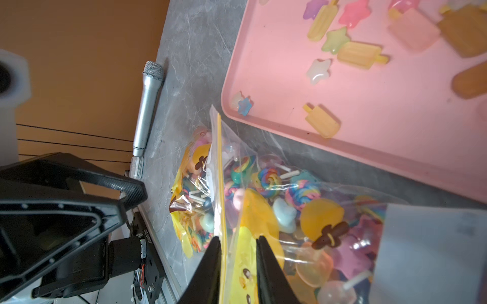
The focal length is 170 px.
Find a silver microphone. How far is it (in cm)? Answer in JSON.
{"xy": [153, 74], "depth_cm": 41.2}
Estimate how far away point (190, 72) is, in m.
0.340
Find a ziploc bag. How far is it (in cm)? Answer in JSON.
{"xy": [318, 221], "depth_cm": 10.9}
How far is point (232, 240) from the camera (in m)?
0.140
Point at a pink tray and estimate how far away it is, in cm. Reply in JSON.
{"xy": [411, 130], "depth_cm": 10.8}
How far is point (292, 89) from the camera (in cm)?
17.3
